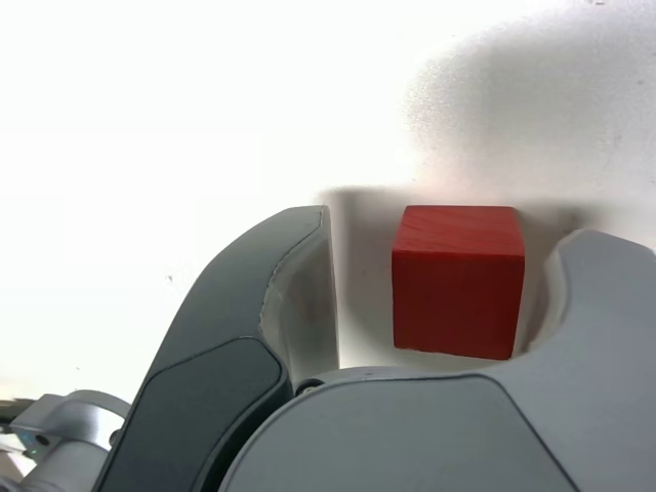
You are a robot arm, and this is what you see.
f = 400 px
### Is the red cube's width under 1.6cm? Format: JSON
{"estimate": false}

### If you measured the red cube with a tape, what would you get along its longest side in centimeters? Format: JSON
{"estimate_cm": 5.4}

